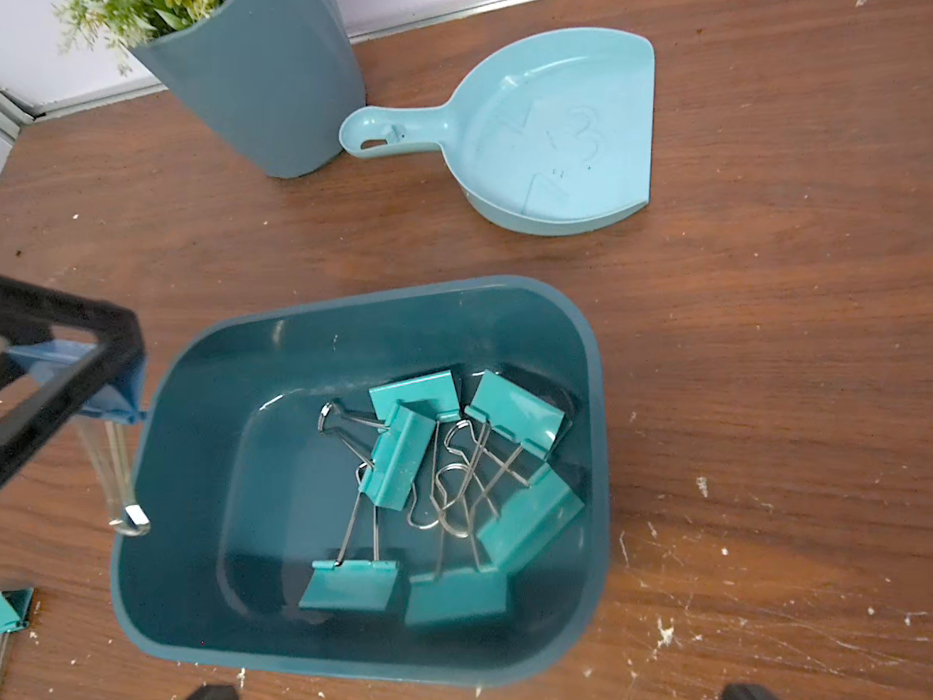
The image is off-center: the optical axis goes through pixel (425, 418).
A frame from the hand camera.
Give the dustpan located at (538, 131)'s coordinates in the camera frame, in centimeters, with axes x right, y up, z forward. (6.1, 18.2, 35.0)
